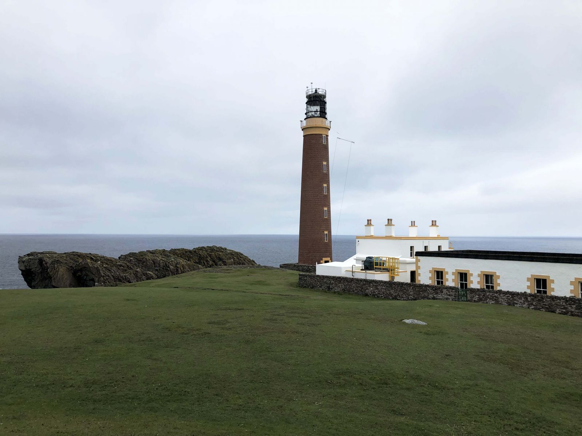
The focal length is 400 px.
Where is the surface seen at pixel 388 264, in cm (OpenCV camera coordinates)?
(919, 440, 3778)

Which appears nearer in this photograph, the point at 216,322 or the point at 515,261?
the point at 216,322

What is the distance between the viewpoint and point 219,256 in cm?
7475

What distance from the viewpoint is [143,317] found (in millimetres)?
21516

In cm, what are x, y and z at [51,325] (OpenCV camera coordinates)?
(-1143, 514, 1912)

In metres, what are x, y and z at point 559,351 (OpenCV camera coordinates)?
(11.46, 5.70, 17.12)

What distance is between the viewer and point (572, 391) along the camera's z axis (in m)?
13.1

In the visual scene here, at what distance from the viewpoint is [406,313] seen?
2405 cm

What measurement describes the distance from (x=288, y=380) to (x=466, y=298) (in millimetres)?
20323

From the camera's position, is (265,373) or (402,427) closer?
(402,427)

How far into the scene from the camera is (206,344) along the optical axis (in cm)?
1681

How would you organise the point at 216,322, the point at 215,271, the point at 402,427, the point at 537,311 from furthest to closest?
1. the point at 215,271
2. the point at 537,311
3. the point at 216,322
4. the point at 402,427

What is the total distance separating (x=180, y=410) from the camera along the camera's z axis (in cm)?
1109

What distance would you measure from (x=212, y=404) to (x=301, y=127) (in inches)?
1859

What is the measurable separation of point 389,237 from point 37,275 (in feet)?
142

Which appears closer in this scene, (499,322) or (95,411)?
(95,411)

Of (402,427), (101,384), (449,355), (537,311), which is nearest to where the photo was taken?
(402,427)

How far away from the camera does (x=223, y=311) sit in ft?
76.8

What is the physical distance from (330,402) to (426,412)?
2.72 metres

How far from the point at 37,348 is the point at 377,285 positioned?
25043mm

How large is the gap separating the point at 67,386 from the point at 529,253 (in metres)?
30.1

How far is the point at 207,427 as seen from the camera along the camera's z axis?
1016 centimetres

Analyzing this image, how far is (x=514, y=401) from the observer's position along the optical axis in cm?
1230
